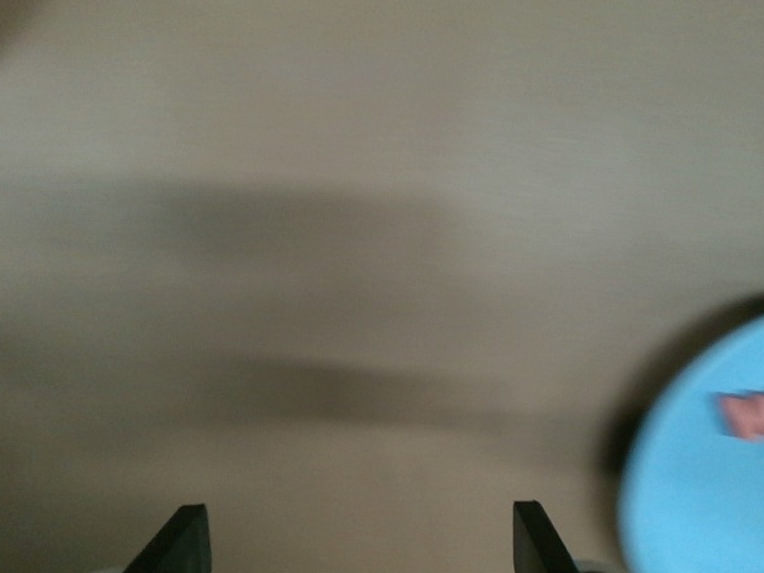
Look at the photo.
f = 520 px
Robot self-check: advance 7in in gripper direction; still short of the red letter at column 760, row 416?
No
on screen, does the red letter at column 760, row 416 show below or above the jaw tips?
Above
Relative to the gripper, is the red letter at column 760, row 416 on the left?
No
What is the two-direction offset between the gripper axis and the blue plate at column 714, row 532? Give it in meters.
0.179m right, 0.063m down
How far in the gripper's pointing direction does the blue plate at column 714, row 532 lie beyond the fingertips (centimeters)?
9.7cm
